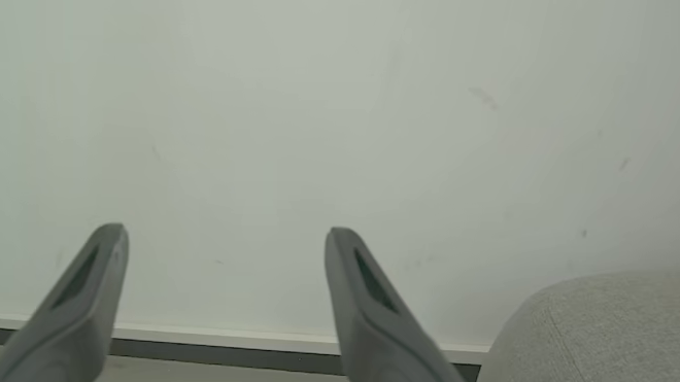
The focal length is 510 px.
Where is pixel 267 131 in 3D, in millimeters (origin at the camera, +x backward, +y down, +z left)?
(-666, -80, 98)

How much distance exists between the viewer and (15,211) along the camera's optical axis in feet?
2.392

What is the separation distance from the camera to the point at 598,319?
40.9 cm

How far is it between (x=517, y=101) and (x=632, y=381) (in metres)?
0.370

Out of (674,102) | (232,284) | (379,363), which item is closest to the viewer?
(379,363)

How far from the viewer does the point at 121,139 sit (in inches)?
26.65

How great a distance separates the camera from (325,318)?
30.54 inches

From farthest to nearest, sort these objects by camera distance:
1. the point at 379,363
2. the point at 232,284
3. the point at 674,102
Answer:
the point at 232,284 → the point at 674,102 → the point at 379,363

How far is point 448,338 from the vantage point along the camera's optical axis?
2.544ft

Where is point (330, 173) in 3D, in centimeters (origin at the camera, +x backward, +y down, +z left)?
(-68.5, -2.3, 1.6)

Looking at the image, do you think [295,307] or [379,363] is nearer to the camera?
[379,363]

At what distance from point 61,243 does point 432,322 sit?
0.593 metres

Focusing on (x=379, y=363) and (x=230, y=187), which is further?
(x=230, y=187)

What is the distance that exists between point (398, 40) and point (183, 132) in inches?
11.77

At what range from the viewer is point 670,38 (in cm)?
61.2

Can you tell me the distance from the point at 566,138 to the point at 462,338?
314mm

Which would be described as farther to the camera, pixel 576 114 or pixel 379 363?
pixel 576 114

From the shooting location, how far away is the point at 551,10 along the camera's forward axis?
605 millimetres

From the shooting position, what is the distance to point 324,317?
77.6cm

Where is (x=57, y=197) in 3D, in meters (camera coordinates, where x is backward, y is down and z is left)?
(-0.716, 0.008, 0.440)

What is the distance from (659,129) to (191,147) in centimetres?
56.5

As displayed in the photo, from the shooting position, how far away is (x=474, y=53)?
62.4cm

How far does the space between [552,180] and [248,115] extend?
38.6 cm
